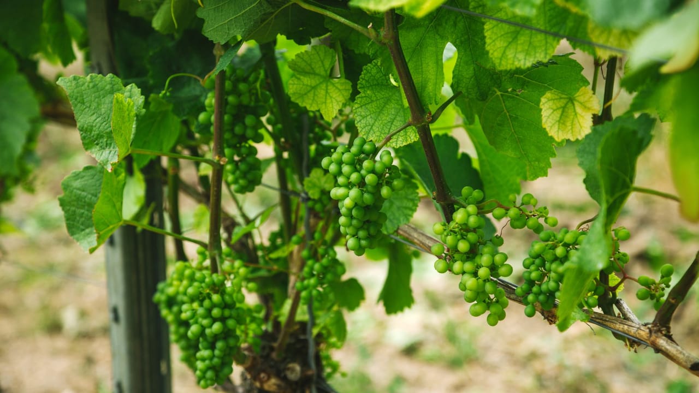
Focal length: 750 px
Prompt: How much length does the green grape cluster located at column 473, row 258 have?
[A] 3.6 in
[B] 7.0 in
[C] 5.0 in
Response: C

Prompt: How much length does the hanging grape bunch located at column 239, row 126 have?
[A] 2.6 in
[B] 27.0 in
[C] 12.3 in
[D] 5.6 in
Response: D

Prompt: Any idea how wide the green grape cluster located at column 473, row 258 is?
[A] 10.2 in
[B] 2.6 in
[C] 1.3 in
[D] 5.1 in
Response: B

